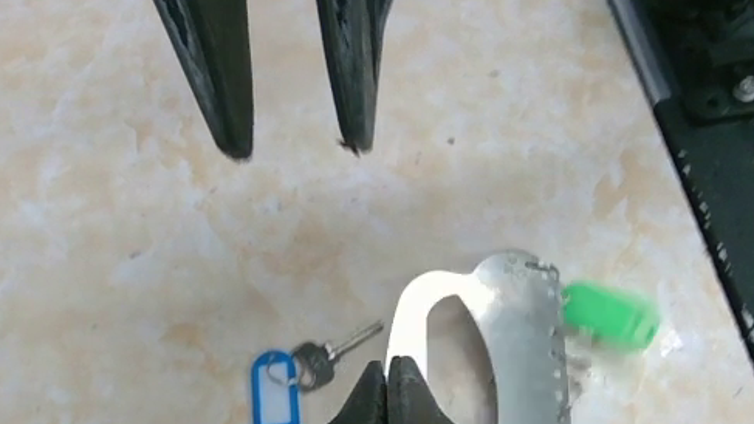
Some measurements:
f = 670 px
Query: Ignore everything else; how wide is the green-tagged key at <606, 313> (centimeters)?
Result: Approx. 2.4 centimeters
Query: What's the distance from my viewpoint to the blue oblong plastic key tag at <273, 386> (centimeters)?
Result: Approx. 32.5 centimeters
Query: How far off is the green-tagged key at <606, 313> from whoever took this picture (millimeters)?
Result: Approx. 318 millimeters
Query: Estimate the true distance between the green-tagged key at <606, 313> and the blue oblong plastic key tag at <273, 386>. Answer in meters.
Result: Approx. 0.164 meters
